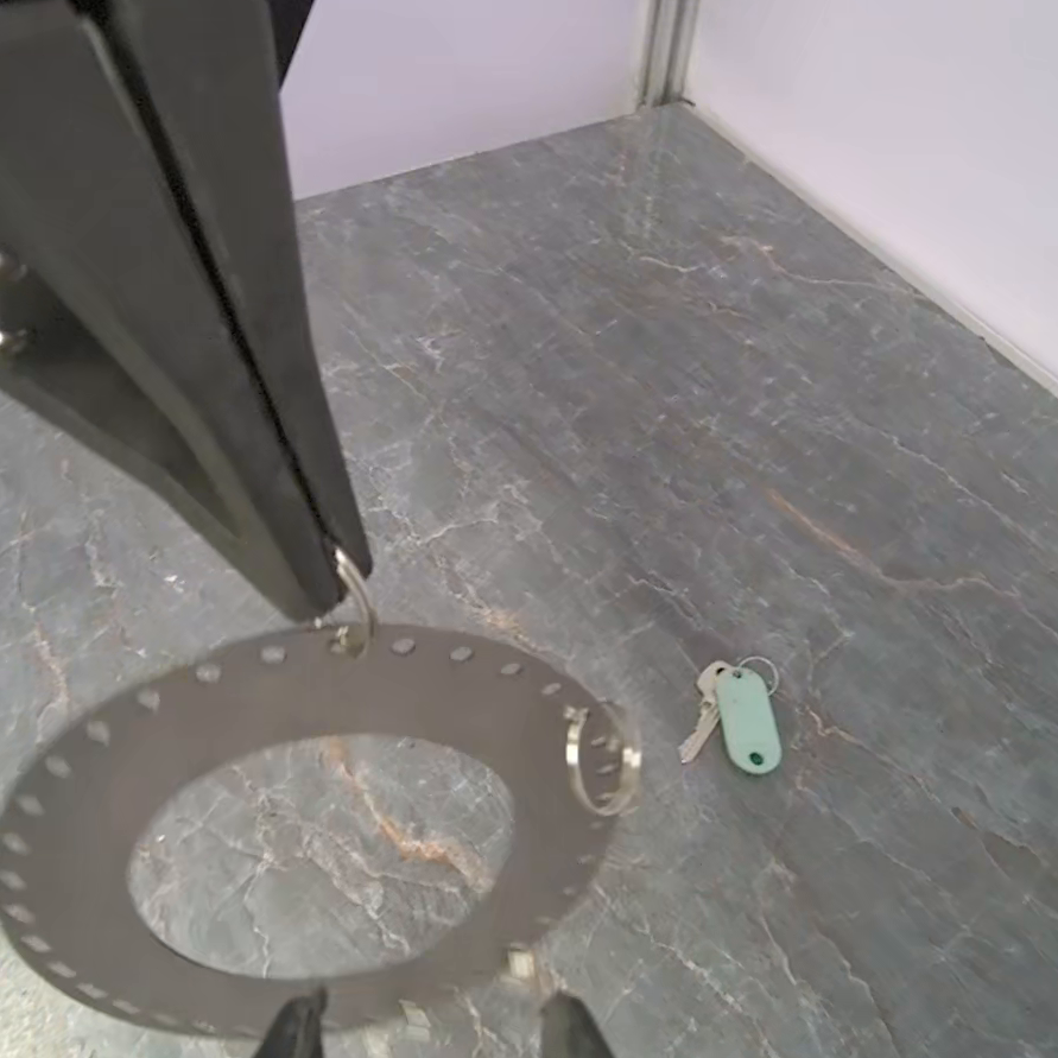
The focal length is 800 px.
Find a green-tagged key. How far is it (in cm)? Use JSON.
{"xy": [743, 697], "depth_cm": 35.8}
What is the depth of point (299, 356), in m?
0.105
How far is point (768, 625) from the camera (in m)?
0.385
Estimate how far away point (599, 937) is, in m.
0.308
